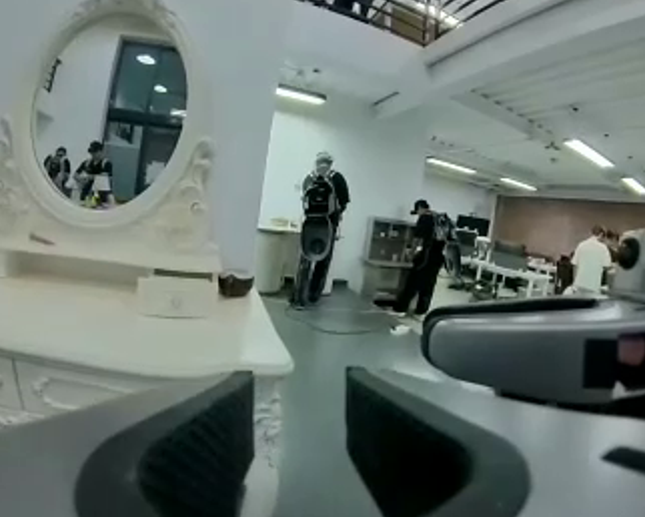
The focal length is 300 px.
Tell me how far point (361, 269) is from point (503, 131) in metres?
2.869

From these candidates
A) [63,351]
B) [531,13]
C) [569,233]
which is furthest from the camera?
[569,233]

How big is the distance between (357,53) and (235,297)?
8.881 feet

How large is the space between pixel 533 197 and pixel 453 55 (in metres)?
4.002

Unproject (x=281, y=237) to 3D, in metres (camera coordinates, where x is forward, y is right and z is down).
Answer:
(3.049, -0.419, -0.213)

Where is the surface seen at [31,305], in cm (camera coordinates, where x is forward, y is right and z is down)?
(47.2, -60.3, 11.4)

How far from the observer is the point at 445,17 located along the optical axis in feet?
8.894

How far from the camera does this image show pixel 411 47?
2.633 meters

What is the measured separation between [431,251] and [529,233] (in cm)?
287.2

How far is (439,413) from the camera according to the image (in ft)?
0.255

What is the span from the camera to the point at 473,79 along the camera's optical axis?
2384 millimetres

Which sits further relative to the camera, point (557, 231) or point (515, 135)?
point (557, 231)

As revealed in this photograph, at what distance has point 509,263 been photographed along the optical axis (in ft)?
16.261

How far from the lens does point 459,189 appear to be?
5.081m

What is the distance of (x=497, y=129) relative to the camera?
3.779m

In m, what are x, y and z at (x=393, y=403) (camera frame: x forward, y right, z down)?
(0.090, 0.022, 0.045)

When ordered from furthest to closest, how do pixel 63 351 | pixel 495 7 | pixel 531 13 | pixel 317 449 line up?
1. pixel 495 7
2. pixel 531 13
3. pixel 317 449
4. pixel 63 351

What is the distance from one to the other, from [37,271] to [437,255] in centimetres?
394.2

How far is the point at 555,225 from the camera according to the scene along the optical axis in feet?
15.560

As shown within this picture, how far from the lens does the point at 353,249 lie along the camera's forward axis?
409.4 cm

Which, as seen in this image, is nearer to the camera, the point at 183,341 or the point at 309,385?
the point at 183,341

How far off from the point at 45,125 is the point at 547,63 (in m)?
3.068

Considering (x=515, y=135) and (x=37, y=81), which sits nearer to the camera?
(x=37, y=81)
